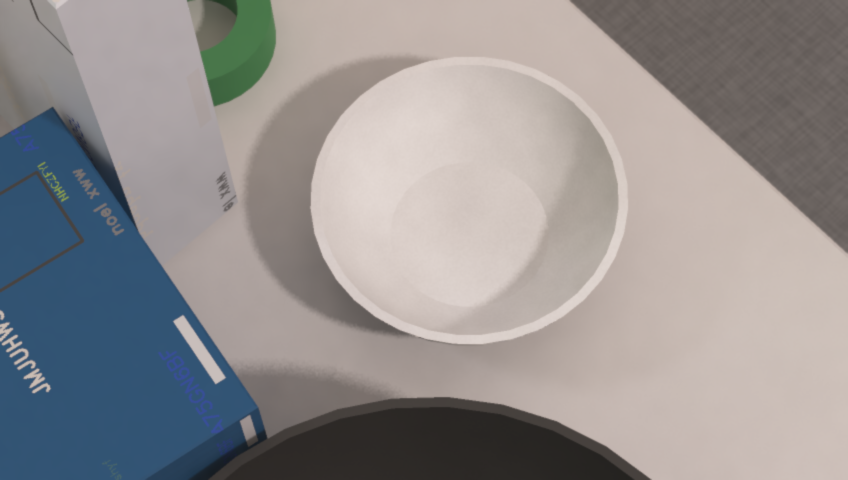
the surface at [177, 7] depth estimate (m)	0.569
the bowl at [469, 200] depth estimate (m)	0.686
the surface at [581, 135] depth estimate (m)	0.672
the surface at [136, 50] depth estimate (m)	0.569
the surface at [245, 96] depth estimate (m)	0.709
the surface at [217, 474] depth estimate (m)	0.578
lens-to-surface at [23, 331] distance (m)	0.582
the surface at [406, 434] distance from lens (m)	0.599
